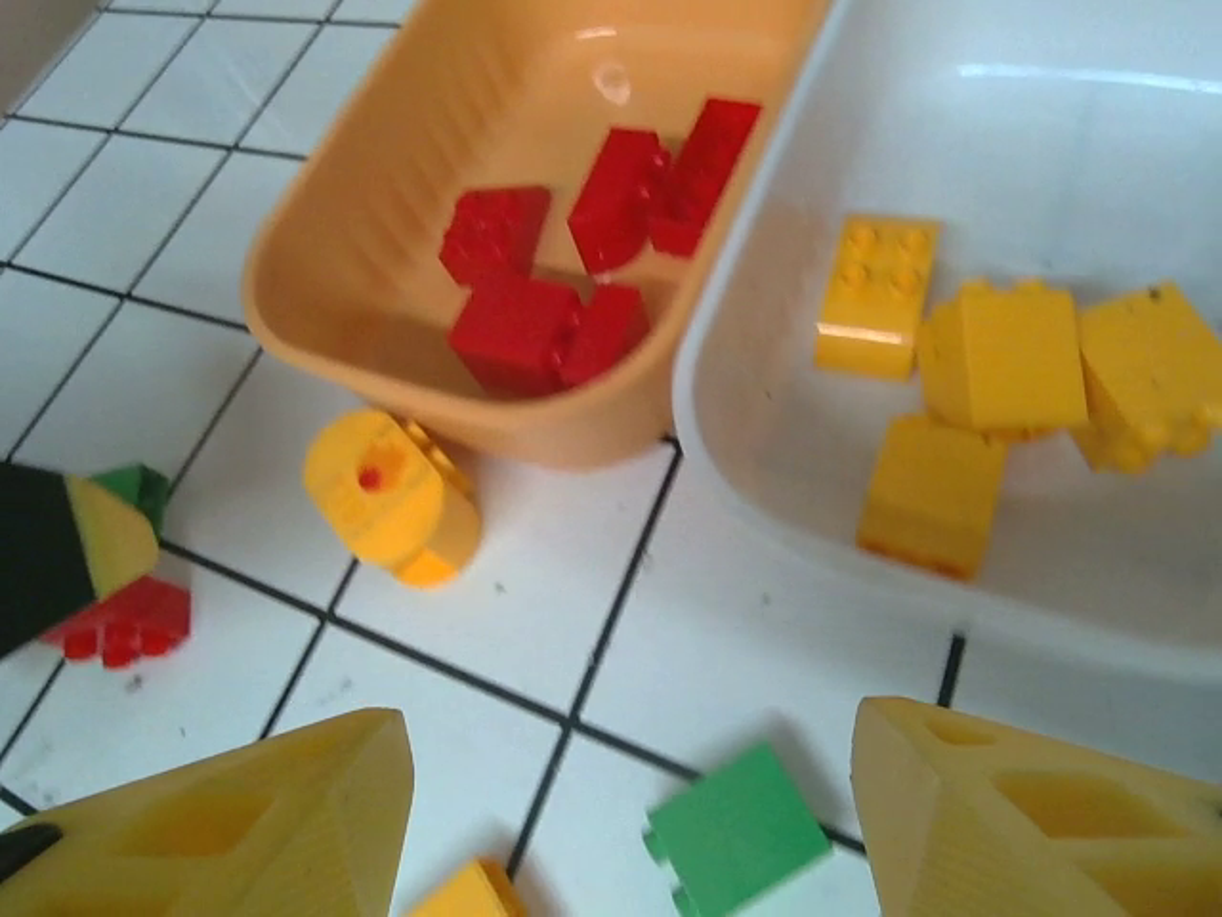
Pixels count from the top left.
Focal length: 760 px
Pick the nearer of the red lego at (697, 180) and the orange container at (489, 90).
the red lego
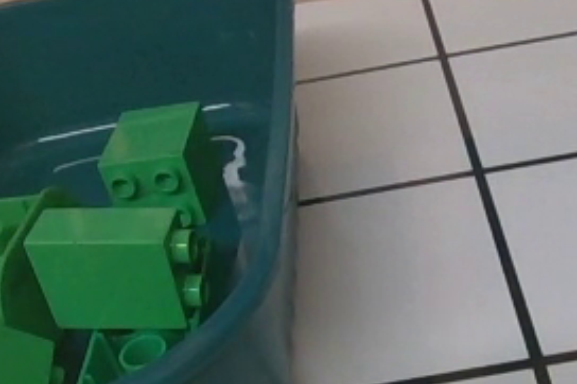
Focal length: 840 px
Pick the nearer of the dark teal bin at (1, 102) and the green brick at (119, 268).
the green brick
